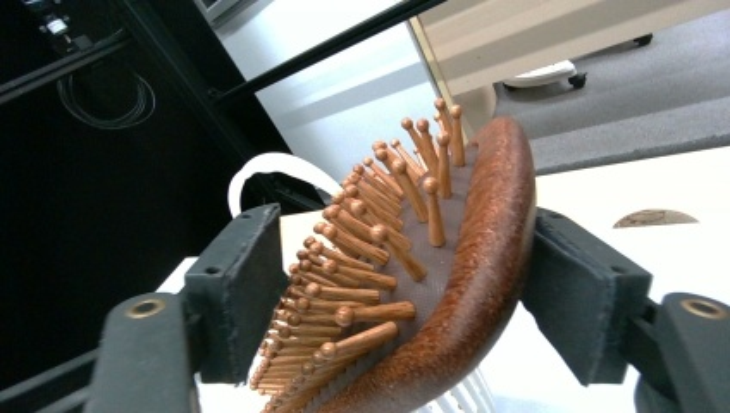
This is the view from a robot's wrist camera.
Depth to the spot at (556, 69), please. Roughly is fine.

About 156 cm.

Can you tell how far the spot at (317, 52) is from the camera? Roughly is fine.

About 103 cm.

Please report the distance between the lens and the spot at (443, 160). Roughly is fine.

About 7 cm.

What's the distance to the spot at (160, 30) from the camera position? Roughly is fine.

About 123 cm.

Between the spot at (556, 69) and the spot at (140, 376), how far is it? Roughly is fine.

About 183 cm.

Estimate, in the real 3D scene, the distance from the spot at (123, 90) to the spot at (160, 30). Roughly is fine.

About 24 cm.

